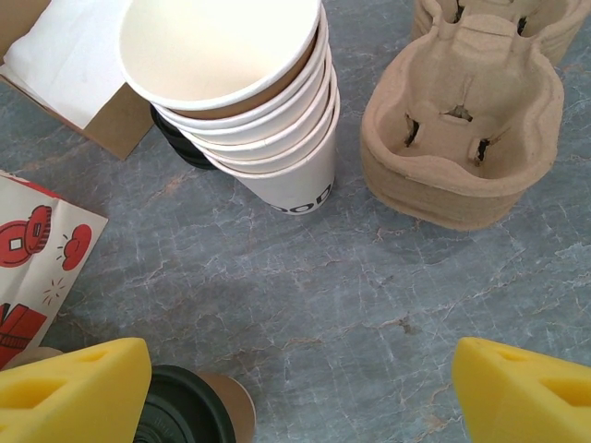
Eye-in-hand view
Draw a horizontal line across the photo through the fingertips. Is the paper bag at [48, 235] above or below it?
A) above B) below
A) above
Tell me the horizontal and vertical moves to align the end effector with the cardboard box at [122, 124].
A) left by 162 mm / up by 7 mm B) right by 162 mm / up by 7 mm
A) left by 162 mm / up by 7 mm
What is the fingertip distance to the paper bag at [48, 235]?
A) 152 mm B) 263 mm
B) 263 mm
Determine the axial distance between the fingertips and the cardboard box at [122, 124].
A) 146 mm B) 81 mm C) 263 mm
C) 263 mm
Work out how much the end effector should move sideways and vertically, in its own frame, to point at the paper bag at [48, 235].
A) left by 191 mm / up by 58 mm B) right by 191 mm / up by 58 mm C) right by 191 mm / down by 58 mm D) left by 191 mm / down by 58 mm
D) left by 191 mm / down by 58 mm
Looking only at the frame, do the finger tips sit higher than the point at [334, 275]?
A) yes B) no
B) no
